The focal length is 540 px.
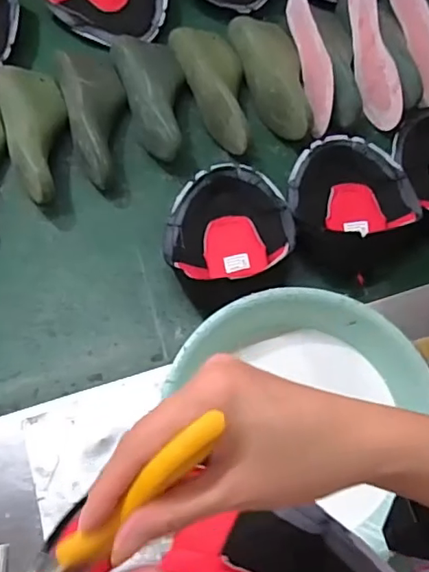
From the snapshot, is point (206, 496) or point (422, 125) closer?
point (206, 496)

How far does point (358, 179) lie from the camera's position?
0.83m

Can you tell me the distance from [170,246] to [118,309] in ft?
0.38

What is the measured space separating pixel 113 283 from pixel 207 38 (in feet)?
1.38

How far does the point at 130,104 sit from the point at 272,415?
2.471 feet

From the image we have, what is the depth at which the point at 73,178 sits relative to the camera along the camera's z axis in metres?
0.86

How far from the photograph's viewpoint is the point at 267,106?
33.99 inches

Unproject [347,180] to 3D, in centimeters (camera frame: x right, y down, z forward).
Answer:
(20.5, -16.1, 83.5)

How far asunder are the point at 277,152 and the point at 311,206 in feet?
0.44

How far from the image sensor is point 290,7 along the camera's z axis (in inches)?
35.72

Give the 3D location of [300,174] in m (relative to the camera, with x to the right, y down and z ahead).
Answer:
(0.130, -0.167, 0.825)

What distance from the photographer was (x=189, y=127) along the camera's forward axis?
0.90m

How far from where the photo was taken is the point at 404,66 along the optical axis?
84.8 cm

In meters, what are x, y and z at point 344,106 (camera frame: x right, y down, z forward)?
(0.199, -0.272, 0.840)

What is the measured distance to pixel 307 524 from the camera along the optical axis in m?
0.34

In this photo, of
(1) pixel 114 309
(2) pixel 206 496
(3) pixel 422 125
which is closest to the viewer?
(2) pixel 206 496

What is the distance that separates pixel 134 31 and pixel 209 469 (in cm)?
87.5

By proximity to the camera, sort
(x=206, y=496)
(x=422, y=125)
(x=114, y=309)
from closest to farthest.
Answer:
(x=206, y=496), (x=114, y=309), (x=422, y=125)

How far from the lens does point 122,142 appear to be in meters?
0.89

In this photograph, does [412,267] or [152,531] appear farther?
[412,267]

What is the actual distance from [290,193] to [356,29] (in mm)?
325

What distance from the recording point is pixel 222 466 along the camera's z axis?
23.5cm
